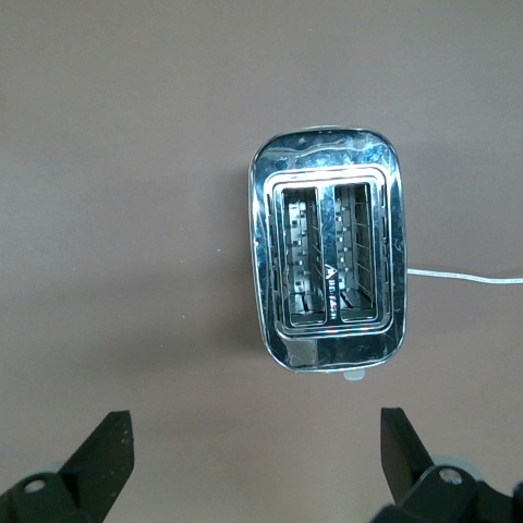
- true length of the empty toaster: 0.246m
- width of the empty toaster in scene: 0.155m
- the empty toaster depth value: 0.424m
